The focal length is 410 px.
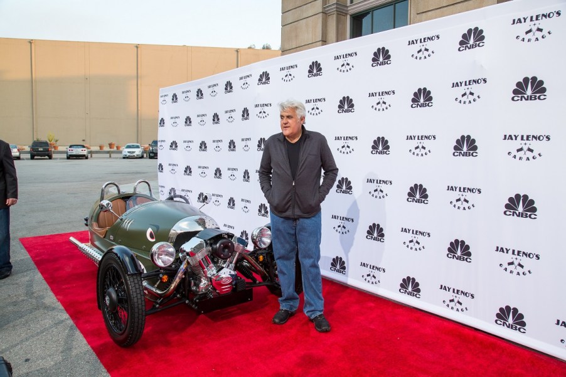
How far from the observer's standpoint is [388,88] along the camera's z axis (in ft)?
14.3

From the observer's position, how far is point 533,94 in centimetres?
330

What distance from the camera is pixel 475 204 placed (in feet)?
12.2

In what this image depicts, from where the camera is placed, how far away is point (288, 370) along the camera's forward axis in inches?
120

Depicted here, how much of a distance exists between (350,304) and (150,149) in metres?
32.2

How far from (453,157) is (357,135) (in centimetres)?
114

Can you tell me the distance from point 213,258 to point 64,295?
80.6 inches

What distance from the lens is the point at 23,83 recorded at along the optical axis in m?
39.5

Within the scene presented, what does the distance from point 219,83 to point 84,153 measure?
29.1 metres

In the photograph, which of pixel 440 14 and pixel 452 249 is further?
pixel 440 14

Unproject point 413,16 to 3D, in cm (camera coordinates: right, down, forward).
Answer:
(270, -357, 862)

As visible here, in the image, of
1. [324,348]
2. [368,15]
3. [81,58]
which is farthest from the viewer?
[81,58]

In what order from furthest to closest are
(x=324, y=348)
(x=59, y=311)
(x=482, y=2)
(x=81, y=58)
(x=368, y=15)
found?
(x=81, y=58), (x=368, y=15), (x=482, y=2), (x=59, y=311), (x=324, y=348)

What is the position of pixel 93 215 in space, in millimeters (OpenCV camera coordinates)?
(-2496, 356, 5473)

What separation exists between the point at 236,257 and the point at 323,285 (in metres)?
1.65

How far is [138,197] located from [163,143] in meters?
3.43

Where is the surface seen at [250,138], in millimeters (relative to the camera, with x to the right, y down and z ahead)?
(-492, -740, 6191)

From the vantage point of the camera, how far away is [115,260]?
11.4 feet

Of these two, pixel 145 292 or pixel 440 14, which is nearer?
pixel 145 292

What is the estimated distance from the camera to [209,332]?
3707 millimetres

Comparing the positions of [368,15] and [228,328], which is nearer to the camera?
[228,328]

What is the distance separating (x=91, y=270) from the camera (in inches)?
213

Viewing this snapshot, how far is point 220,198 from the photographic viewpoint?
22.8 ft
